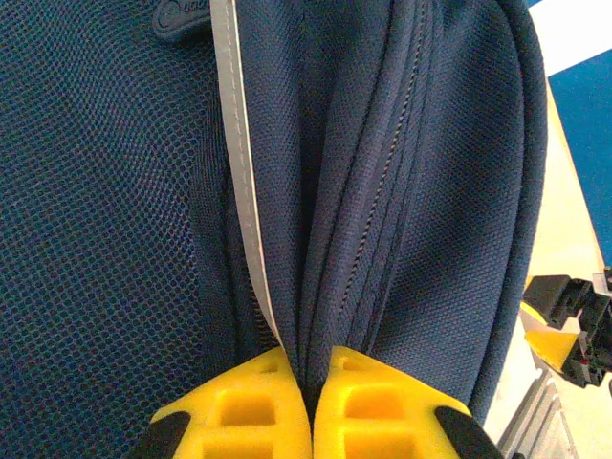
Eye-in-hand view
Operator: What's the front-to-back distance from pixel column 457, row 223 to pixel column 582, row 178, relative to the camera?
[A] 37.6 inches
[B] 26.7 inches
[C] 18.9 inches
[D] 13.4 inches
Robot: C
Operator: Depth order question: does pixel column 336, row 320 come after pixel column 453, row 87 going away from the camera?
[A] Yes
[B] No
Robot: B
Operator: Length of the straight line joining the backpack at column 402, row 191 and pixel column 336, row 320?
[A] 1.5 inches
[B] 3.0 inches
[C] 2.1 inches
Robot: A
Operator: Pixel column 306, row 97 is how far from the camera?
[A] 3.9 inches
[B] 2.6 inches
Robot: A
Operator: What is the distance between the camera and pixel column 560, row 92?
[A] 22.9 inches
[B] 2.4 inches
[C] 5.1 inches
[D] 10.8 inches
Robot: A
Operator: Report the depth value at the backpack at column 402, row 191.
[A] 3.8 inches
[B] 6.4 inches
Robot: A
